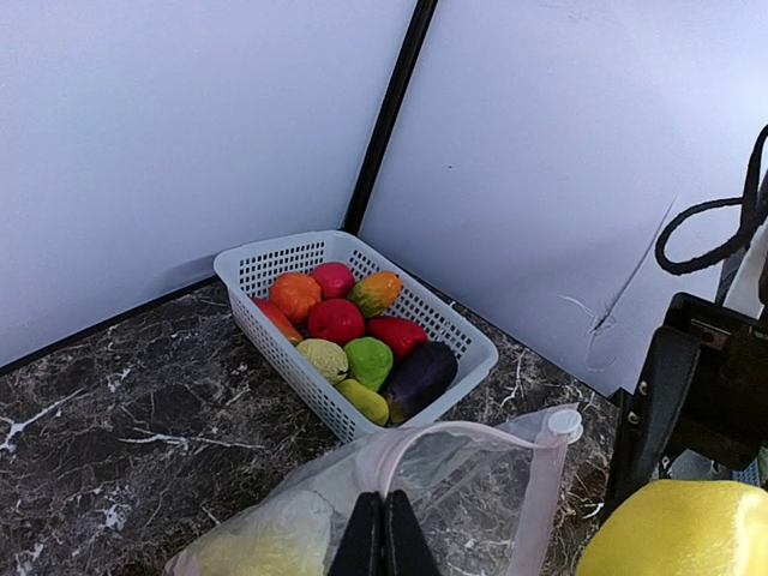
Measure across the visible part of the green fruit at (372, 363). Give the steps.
Real span ≈ 6.7 cm
Edges: (345, 345), (388, 374)
Span in the image = sqrt((388 - 345)^2 + (374 - 345)^2) = 52 px
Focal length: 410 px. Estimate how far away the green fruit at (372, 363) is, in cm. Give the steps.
Depth = focal length * real span / span in the image = 410 * 6.7 / 52 = 52.8 cm
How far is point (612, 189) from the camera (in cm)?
65.7
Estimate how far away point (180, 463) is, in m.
0.383
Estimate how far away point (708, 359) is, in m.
0.137
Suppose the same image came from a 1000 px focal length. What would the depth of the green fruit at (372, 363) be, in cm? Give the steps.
Depth = focal length * real span / span in the image = 1000 * 6.7 / 52 = 128.8 cm
